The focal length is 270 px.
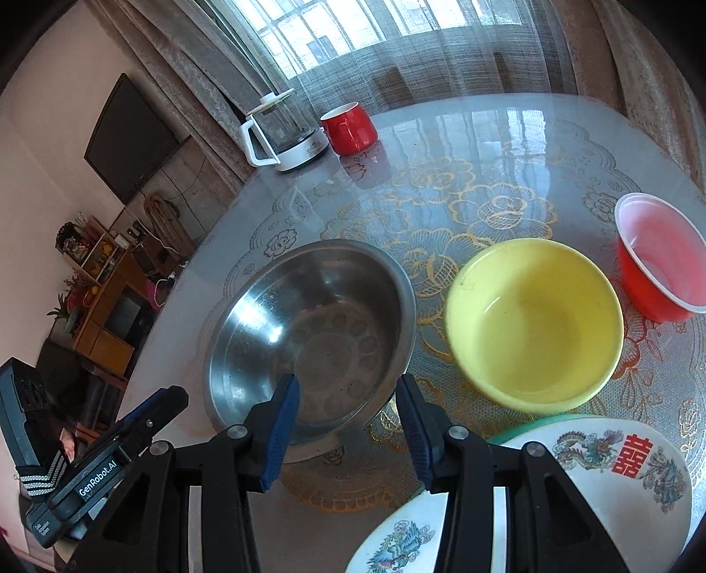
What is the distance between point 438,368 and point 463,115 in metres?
0.493

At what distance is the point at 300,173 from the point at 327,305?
0.382 m

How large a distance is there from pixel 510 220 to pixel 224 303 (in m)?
0.358

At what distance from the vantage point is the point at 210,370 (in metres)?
0.198

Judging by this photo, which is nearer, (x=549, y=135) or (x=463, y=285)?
(x=463, y=285)

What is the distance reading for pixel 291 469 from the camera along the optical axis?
17.7cm

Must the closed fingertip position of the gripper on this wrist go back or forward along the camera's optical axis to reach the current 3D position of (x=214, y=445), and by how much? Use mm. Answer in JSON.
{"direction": "back", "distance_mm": 62}

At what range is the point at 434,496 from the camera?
0.308 ft

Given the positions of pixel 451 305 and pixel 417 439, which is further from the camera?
pixel 451 305

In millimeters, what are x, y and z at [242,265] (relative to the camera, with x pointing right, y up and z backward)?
(-156, 63, -379)

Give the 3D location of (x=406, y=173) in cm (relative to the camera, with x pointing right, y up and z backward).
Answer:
(8.1, 18.6, -33.7)

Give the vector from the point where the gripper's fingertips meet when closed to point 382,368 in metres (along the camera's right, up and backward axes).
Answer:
(0.025, -0.009, -0.067)

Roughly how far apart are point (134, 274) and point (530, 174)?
286.3 cm

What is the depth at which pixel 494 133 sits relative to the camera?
0.317 metres

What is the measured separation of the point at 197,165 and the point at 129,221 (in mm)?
1124

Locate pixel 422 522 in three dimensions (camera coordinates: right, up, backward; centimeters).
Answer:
(3.4, -9.8, -9.1)

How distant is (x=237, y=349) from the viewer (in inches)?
8.75

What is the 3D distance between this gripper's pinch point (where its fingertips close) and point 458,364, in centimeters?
5.8

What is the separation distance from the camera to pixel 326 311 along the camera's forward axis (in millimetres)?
239

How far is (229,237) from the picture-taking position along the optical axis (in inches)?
18.52

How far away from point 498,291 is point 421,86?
863mm

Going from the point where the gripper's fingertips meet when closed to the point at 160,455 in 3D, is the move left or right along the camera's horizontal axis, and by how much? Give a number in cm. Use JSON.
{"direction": "left", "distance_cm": 5.7}

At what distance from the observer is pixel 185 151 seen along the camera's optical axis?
3.554 ft

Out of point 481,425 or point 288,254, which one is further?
point 288,254

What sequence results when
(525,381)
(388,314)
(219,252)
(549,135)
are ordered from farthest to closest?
1. (219,252)
2. (549,135)
3. (388,314)
4. (525,381)

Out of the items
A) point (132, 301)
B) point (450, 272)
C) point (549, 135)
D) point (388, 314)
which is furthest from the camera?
point (132, 301)

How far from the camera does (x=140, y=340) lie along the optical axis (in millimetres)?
2137
